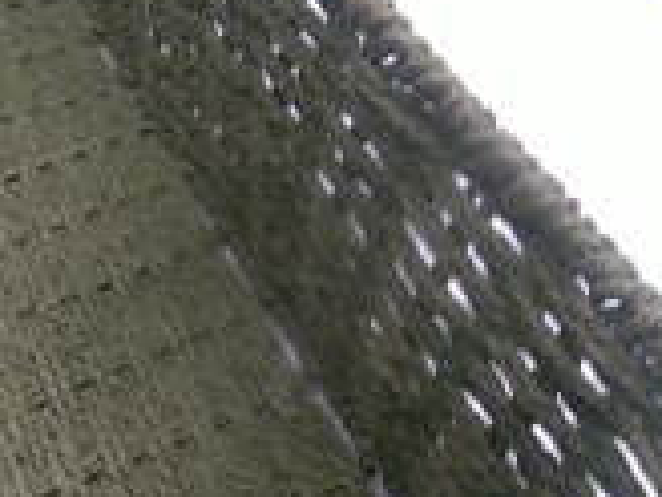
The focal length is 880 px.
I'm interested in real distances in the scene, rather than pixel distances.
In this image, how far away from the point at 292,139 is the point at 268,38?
21 mm

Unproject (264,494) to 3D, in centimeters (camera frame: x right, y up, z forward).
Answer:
(-1.6, -6.1, 21.4)

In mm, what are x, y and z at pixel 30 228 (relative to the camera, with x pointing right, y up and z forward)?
(-87, 6, 254)

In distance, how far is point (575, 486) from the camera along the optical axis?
0.136 m

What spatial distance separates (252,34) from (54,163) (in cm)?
10.8

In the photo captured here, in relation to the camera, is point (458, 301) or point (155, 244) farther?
point (155, 244)

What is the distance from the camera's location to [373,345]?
0.185 metres

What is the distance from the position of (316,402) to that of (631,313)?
0.426 ft

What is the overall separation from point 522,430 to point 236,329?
0.379 ft

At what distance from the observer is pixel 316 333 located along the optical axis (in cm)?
22.2

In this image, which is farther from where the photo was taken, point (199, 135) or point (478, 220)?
point (199, 135)

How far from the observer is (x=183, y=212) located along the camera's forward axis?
0.264m

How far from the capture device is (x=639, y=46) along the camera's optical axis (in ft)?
1.101

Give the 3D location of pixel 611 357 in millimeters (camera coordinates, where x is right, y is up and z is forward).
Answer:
(38, -15, 118)

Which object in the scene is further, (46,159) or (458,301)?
(46,159)

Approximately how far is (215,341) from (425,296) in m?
0.096

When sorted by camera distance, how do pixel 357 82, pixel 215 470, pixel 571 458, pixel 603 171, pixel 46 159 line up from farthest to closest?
pixel 603 171 → pixel 46 159 → pixel 215 470 → pixel 357 82 → pixel 571 458

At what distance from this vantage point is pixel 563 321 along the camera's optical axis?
0.125 m

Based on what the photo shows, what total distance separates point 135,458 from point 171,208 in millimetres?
80

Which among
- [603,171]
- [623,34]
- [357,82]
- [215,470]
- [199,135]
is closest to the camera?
[357,82]

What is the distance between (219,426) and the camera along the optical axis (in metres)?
0.225

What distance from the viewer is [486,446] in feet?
0.513

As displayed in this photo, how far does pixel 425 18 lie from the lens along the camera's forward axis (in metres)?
0.332
